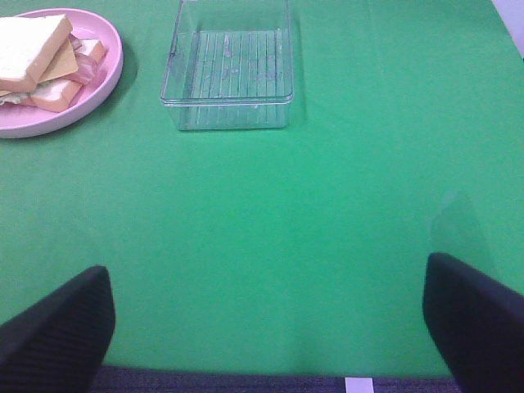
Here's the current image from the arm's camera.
Question: Lateral offset, tool tip to the plate @ 20,122?
Answer: 25.3 centimeters left

Question: How far ahead of the fingertips, along the approach axis, is the plate @ 20,122?
Answer: ~34.4 centimeters

